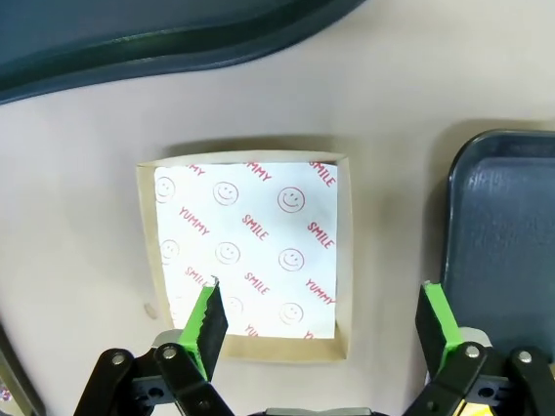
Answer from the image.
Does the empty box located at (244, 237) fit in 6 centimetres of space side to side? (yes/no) no
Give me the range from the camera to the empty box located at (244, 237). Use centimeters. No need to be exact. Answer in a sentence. The scene depth at the empty box located at (244, 237) is 24 centimetres.
